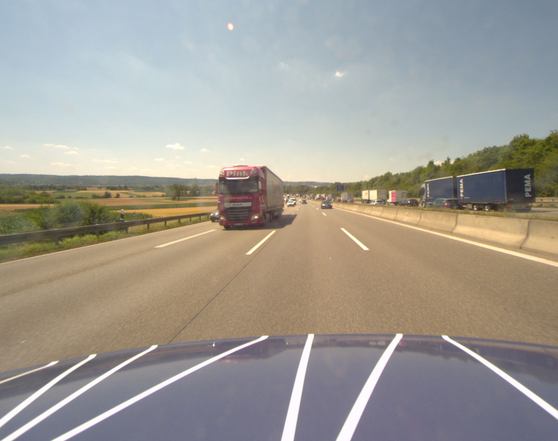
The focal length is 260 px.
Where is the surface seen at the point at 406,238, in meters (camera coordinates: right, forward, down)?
(5.13, 9.91, 0.72)

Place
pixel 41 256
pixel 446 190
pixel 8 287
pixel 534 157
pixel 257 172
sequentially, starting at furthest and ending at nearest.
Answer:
pixel 534 157
pixel 446 190
pixel 257 172
pixel 41 256
pixel 8 287

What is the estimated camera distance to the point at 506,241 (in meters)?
7.00

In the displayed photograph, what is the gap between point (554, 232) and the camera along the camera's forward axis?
5615 mm

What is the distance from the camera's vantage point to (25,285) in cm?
678

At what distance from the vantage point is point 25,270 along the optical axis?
27.5 feet

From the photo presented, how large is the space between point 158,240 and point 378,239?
1042cm

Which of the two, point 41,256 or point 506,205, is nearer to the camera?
point 41,256

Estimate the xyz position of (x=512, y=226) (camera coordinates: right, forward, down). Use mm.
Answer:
(6938, 6930, 199)

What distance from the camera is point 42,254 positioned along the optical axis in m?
10.7

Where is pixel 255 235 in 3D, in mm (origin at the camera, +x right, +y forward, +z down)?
(-1095, 13564, 713)

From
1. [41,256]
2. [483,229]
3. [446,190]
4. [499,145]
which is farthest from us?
[499,145]

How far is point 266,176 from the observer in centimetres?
1811

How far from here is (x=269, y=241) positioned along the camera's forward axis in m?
11.2

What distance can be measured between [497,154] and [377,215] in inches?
2180

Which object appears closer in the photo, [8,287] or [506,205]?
[8,287]

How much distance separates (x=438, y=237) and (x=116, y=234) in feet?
56.2

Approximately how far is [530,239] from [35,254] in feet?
52.7

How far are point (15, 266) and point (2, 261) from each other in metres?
0.96

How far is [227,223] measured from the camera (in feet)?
51.5

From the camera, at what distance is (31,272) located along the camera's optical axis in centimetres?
809

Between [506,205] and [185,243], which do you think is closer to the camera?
[185,243]

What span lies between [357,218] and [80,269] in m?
18.0
